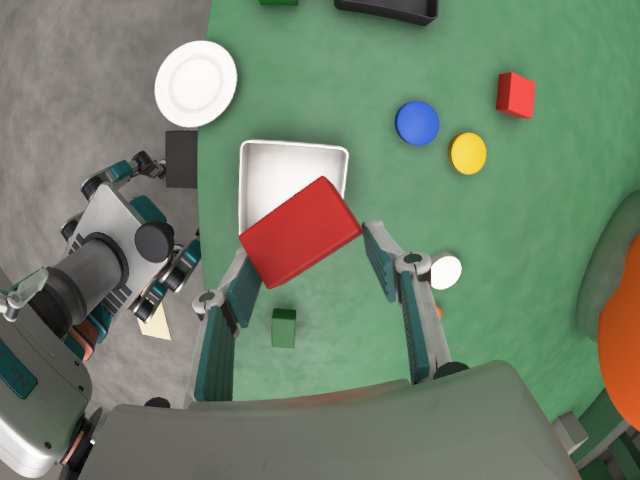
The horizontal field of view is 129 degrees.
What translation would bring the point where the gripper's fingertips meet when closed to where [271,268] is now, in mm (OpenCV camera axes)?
(-23, 3, -11)

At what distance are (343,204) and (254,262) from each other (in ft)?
0.202

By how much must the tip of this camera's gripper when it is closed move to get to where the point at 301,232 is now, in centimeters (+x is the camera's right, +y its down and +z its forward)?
(-0.5, -1.7, -1.6)

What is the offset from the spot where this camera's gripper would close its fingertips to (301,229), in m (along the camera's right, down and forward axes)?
(-0.005, -0.019, -0.016)

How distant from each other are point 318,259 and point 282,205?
3.7 centimetres

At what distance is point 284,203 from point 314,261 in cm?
3.7

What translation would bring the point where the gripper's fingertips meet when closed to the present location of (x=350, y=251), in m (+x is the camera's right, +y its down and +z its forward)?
(0.050, 0.004, 0.241)

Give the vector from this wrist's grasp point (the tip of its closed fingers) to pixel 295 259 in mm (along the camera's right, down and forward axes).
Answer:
(-8, -2, -15)

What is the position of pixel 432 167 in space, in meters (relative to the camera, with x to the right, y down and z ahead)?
(0.158, -0.102, 0.367)

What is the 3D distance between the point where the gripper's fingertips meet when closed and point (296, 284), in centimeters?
26.7

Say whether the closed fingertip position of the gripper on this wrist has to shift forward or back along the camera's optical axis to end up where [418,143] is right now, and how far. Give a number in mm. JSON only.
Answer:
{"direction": "forward", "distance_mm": 167}

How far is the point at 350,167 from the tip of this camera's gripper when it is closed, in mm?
227

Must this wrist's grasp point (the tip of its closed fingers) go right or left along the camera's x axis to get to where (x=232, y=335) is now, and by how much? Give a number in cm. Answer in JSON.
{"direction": "left", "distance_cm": 3.8}

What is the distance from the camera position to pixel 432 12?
26.2cm

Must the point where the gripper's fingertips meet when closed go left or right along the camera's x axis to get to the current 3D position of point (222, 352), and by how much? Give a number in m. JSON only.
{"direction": "left", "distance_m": 0.035}

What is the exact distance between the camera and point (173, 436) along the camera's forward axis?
0.043 m

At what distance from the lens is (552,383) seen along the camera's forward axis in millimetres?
626

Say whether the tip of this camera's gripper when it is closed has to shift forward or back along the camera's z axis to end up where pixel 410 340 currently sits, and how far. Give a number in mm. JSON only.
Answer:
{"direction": "back", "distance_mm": 88}

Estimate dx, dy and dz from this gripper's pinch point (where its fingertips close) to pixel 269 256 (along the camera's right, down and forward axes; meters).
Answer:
(-0.024, -0.003, -0.011)

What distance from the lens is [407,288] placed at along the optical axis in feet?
0.348
